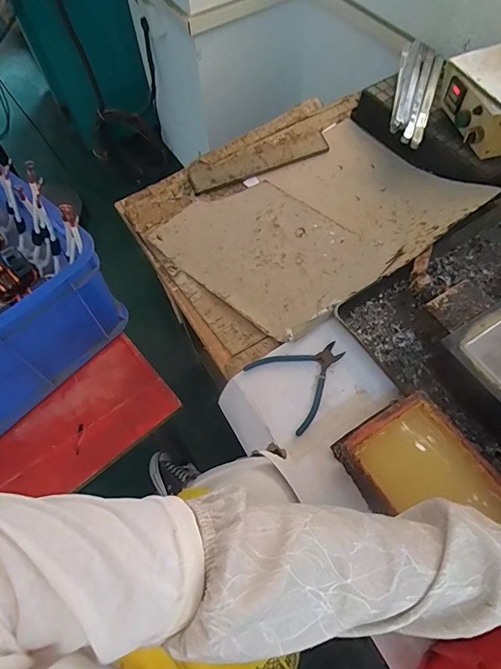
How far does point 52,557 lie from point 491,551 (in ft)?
0.959

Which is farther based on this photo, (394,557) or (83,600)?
(394,557)

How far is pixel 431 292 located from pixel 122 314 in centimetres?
52.2

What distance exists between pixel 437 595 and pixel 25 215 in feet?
2.570

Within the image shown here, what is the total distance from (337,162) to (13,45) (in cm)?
206.1

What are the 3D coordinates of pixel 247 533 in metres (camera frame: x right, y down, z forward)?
(-0.002, 0.131, 0.278)

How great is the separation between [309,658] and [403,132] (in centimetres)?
128.9

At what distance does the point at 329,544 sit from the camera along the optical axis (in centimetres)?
28.4

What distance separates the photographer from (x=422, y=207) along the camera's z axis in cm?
77.7

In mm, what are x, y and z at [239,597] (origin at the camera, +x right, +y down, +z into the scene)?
(-6, 151, 241)

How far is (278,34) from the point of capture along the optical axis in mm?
1284

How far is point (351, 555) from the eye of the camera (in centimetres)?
28.6

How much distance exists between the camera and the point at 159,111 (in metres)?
1.662

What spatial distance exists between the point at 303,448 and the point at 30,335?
427mm

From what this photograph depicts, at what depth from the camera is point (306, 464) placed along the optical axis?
1.836ft

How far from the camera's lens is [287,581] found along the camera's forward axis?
0.256 meters

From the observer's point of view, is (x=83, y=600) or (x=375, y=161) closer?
(x=83, y=600)

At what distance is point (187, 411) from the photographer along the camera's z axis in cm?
146.9

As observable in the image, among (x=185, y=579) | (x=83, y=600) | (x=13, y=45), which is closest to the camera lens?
(x=83, y=600)

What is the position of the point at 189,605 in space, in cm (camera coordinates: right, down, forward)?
(-3.6, 15.8, 24.5)

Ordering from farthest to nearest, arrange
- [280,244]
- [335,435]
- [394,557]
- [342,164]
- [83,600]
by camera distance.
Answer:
[342,164] → [280,244] → [335,435] → [394,557] → [83,600]

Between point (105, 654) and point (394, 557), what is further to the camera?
point (394, 557)

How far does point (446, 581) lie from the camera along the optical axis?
0.295m
